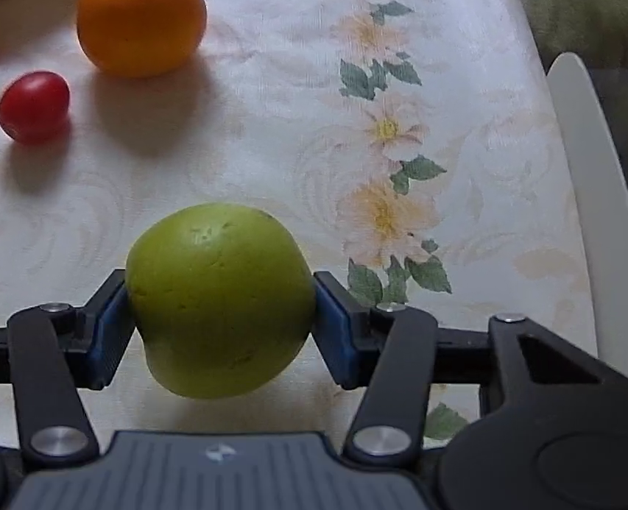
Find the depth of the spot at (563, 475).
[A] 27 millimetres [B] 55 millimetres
B
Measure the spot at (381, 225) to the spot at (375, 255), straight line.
12 millimetres
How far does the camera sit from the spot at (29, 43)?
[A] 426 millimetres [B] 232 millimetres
B
